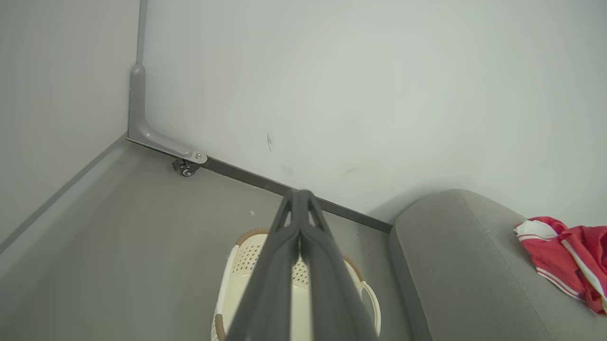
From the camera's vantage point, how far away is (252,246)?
1.558 feet

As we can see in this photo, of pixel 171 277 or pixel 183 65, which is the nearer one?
pixel 171 277

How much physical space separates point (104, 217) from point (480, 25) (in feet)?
2.92

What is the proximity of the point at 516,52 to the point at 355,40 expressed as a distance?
0.36 m

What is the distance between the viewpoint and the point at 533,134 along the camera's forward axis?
61.3 centimetres

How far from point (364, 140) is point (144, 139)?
0.58 meters

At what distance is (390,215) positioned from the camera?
84.2cm

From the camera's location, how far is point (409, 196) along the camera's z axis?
0.78 meters

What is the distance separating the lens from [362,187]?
758 mm

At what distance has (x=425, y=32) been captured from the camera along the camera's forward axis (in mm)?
479

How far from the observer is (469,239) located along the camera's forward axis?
54.6 cm

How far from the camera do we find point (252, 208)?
2.244 feet

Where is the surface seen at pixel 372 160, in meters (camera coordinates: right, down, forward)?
(0.202, -0.013, 0.690)

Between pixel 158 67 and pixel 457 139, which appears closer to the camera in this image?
pixel 158 67

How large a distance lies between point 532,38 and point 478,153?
0.31 m

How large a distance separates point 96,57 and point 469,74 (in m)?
0.75

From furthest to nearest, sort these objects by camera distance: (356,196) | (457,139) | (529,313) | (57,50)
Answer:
(356,196), (457,139), (529,313), (57,50)

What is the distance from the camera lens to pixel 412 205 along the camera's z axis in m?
0.75

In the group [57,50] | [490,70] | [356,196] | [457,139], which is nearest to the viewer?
[57,50]

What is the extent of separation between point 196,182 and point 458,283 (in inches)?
27.83

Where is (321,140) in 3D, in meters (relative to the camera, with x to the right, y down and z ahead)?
(0.049, -0.067, 0.653)

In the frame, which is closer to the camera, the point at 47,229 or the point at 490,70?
the point at 47,229

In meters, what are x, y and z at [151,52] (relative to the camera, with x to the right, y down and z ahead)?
(-0.348, -0.255, 0.513)
